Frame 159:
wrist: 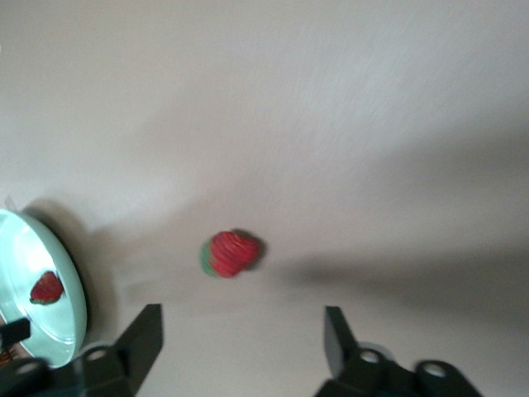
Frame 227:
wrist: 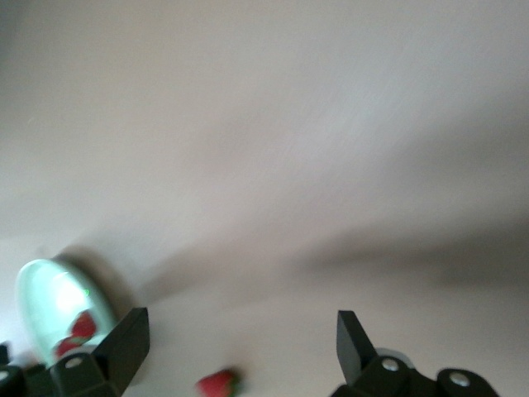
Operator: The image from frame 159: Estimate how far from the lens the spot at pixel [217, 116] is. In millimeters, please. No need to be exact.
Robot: 231 mm
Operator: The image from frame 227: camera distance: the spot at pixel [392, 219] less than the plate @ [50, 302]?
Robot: Yes
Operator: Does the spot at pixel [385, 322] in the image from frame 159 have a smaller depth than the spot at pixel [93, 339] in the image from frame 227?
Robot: Yes
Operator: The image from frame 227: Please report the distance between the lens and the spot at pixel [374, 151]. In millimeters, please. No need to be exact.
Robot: 211 mm
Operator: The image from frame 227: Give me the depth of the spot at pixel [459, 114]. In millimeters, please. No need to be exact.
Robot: 183 mm
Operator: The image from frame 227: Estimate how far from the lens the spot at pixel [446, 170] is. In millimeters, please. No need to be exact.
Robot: 192 mm
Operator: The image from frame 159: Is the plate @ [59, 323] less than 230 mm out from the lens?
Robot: No
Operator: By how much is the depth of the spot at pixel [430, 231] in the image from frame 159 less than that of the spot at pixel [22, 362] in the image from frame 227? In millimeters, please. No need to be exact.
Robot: 393 mm
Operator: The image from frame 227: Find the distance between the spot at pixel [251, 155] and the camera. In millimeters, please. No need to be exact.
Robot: 259 mm
